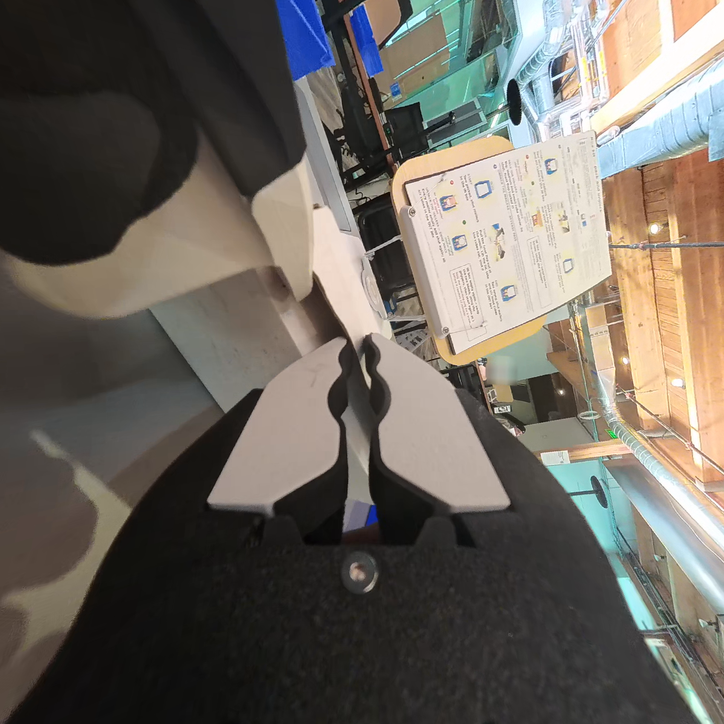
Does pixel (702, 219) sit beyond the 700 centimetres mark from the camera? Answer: No
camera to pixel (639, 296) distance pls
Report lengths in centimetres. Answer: Roughly 447 centimetres
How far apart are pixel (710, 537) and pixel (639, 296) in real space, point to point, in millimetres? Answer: Roughly 3129 millimetres
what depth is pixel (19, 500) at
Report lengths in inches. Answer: Roughly 4 inches
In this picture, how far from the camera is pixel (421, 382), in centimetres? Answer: Roughly 10 centimetres
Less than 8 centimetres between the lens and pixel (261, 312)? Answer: No
